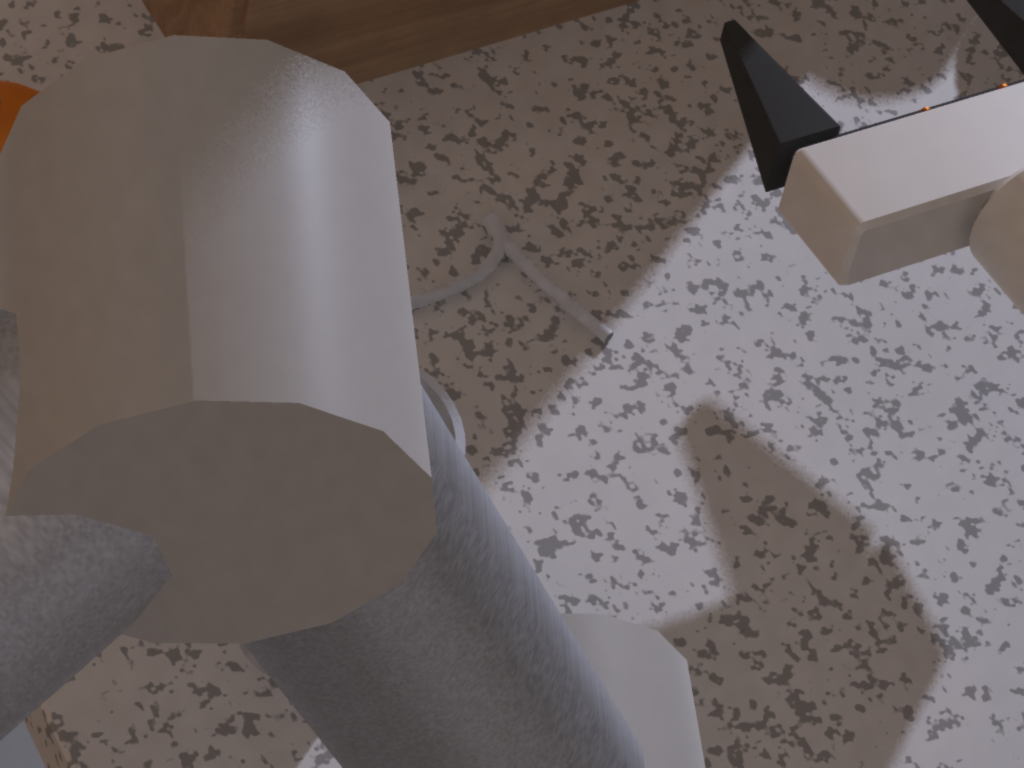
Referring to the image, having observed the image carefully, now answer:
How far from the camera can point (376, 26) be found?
112.6cm

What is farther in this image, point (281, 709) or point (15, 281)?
point (281, 709)

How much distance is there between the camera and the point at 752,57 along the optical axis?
1052 millimetres

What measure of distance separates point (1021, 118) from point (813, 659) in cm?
20.2

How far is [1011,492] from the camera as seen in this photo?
1.085 metres

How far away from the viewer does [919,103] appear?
3.931 ft

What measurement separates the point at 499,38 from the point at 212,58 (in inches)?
21.97

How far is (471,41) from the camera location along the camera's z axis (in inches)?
45.92

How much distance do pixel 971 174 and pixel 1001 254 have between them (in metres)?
0.030

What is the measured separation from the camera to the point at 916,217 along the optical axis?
100.2 cm

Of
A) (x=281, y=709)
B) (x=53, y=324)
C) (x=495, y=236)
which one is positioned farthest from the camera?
(x=495, y=236)

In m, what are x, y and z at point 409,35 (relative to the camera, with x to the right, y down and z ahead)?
(-0.039, -0.134, 1.142)

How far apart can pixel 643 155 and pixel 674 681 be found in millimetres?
360

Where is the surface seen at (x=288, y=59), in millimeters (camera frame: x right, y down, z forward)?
(-47, -69, 631)

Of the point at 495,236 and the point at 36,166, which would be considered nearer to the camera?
the point at 36,166

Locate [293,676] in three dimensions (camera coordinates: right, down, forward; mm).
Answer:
(-51, 68, 691)

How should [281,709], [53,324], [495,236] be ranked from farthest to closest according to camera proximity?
[495,236]
[281,709]
[53,324]

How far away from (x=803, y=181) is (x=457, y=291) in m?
0.148

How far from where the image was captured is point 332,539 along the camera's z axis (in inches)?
24.11

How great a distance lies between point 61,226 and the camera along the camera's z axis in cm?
60.8

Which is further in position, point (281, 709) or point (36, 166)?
point (281, 709)

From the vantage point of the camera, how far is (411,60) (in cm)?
115.5

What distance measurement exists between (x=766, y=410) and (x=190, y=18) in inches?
10.27
